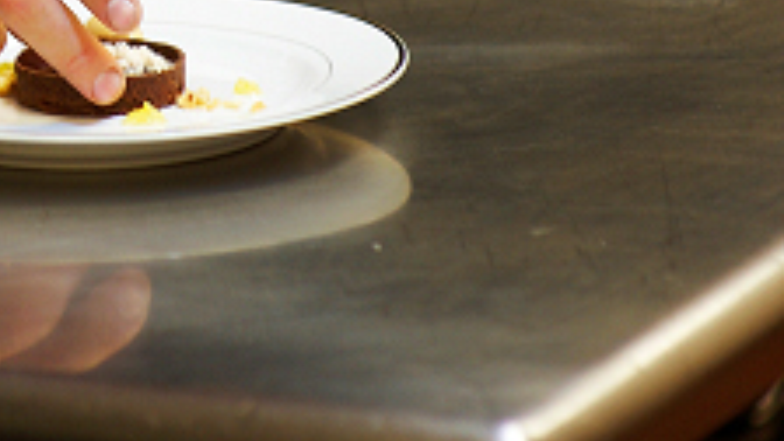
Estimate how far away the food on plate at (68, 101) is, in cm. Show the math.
Edge pixels: (11, 87), (185, 70)
Real size ≈ 8.3 cm
Apparent size = √((185 - 11)² + (87 - 70)²) = 175 px
Focal length ≈ 7080 px
Depth = focal length × real size / apparent size = 7080 × 8.3 / 175 = 335.8 cm
